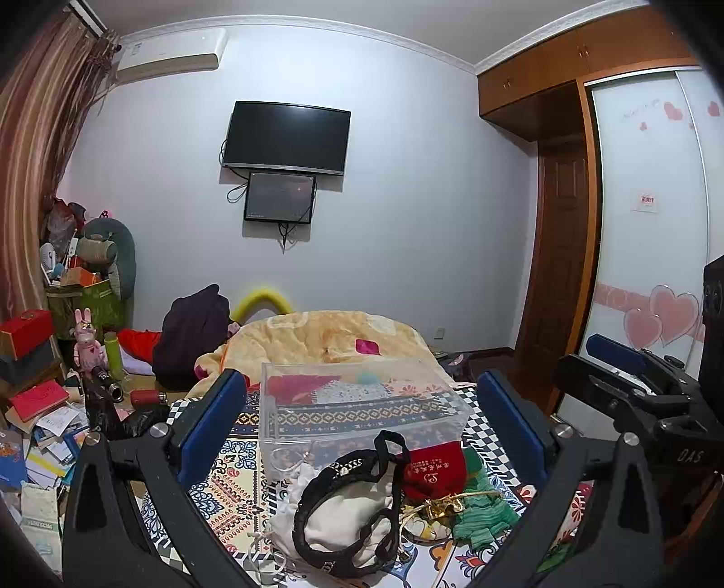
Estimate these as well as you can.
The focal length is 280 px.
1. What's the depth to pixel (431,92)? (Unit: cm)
approximately 166 centimetres
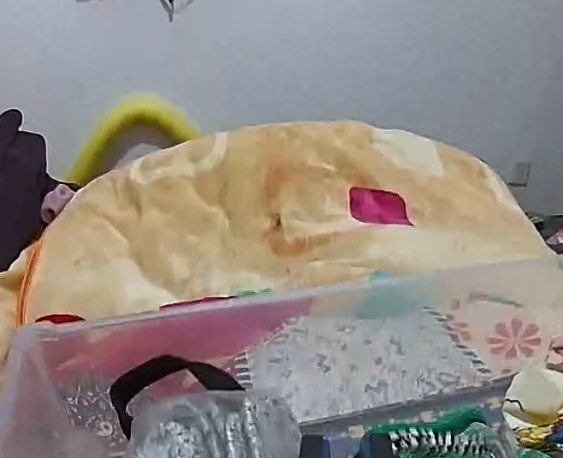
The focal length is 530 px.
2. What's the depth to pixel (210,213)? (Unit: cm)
approximately 70 centimetres
